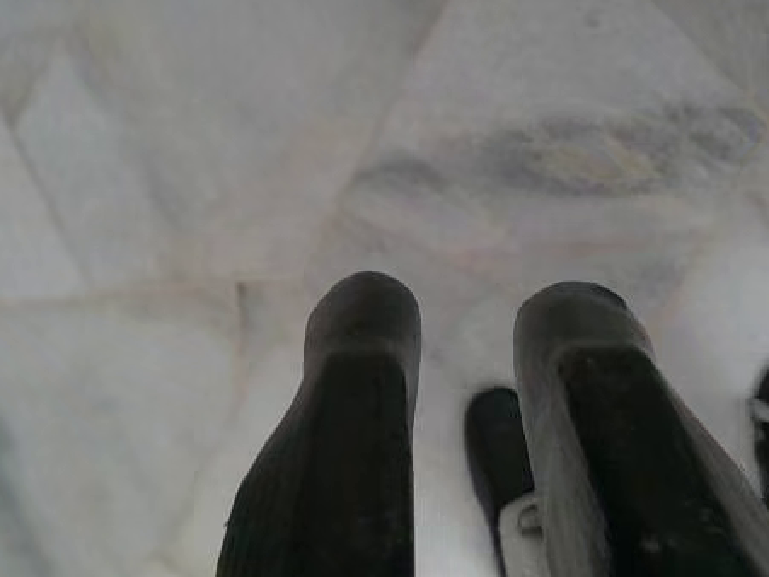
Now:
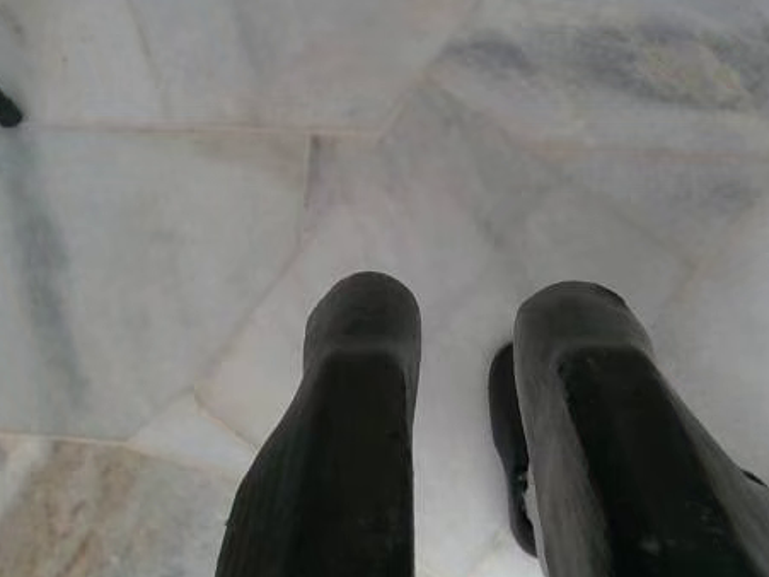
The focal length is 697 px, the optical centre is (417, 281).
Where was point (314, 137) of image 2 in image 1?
[239, 284]
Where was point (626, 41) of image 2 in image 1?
[531, 142]
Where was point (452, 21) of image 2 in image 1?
[357, 147]
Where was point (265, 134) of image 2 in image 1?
[189, 288]
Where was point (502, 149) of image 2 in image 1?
[426, 268]
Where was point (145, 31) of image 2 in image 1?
[54, 202]
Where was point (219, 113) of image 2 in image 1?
[140, 274]
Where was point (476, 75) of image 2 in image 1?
[389, 198]
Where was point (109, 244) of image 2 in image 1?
[53, 422]
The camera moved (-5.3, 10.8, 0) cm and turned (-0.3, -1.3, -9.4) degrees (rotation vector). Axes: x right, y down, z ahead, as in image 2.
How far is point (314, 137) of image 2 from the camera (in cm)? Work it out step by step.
In image 1: (239, 284)
Lens distortion: small
Corrected for the turn = (239, 284) rotated by (0.3, 1.3, 9.4) degrees = (258, 253)
Shift in y = 253 − 137 = 116 px
Pixels from centre = 253 − 281 = -28 px
Depth = (focal length × move down − pixels from centre × move ahead) ÷ shift = (697 × 10.8 − (-28) × 0) ÷ 116 = (7527.6 − 0) ÷ 116 = 7527.6 ÷ 116 = 64.9 cm
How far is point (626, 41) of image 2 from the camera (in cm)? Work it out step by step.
In image 1: (531, 142)
Lens distortion: small
Corrected for the turn = (531, 142) rotated by (0.3, 1.3, 9.4) degrees = (569, 160)
Shift in y = 160 − 41 = 119 px
Pixels from centre = 160 − 281 = -121 px
Depth = (focal length × move down − pixels from centre × move ahead) ÷ shift = (697 × 10.8 − (-121) × 0) ÷ 119 = (7527.6 − 0) ÷ 119 = 7527.6 ÷ 119 = 63.3 cm
